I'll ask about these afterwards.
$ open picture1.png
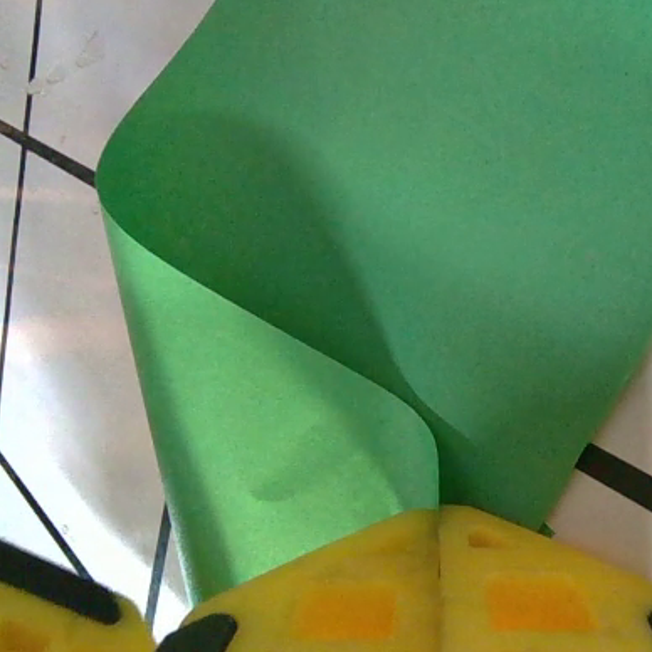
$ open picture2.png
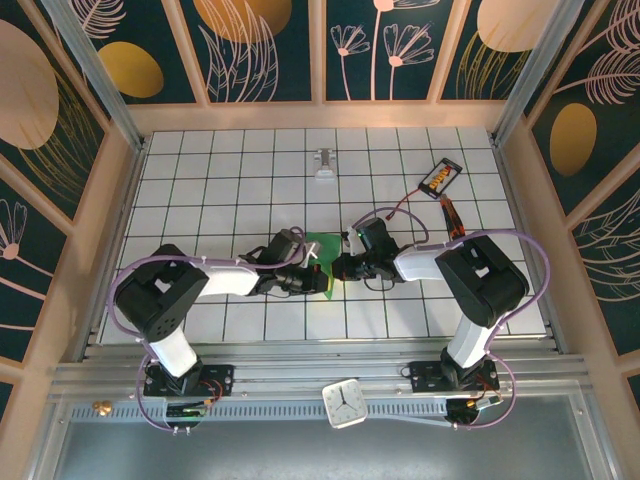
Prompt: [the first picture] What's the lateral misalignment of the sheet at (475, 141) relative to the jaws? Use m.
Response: Right 0.005m.

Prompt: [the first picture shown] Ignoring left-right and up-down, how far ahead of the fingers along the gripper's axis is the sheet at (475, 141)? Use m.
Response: 0.022m.

